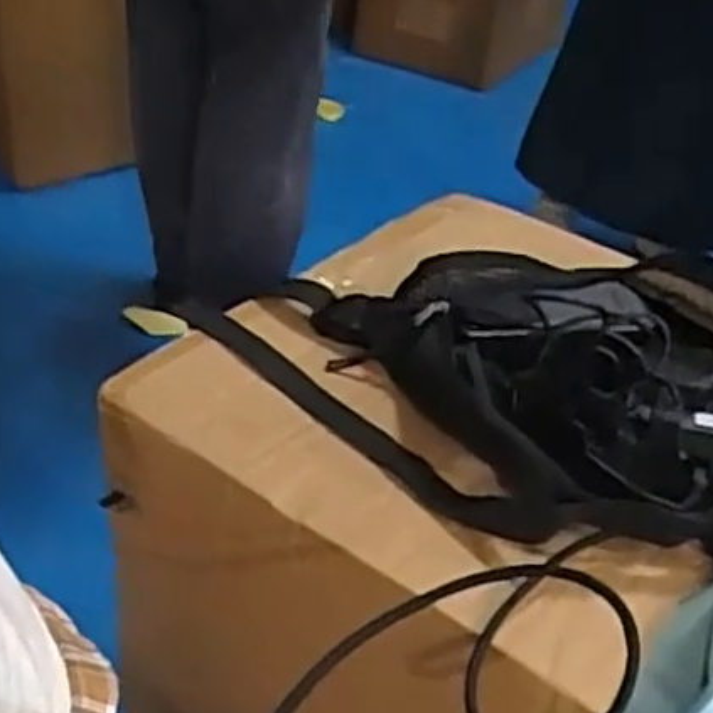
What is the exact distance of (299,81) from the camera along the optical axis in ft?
4.350

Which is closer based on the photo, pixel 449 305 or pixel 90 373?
pixel 449 305

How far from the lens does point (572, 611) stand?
0.548 metres

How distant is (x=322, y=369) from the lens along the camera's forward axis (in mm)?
692

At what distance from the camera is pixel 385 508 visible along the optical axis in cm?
58.7

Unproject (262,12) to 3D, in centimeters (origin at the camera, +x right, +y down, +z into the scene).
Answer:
(-11.3, -40.7, 128.3)

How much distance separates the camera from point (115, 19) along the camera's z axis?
1553 millimetres

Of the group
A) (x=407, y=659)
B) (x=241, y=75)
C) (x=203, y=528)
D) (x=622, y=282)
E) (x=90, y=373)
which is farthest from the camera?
(x=90, y=373)

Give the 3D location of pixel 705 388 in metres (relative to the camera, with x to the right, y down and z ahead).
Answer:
(0.207, 0.019, 0.639)

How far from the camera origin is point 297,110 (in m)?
1.368

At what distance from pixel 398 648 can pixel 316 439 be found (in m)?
0.138

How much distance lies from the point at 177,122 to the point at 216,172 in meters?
0.096

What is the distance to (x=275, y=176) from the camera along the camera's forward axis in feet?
4.865

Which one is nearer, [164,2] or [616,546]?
[616,546]

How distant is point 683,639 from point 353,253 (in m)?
0.393

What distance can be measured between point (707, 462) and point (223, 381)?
0.292 metres

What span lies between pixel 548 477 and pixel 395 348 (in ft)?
0.525

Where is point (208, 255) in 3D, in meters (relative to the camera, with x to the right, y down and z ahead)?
(-0.231, -0.157, 1.658)

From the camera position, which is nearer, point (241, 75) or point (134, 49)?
point (241, 75)

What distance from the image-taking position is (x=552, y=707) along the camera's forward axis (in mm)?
501

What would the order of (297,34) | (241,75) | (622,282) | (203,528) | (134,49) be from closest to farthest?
(203,528)
(622,282)
(297,34)
(241,75)
(134,49)

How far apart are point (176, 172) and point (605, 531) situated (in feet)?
3.881

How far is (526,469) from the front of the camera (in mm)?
584
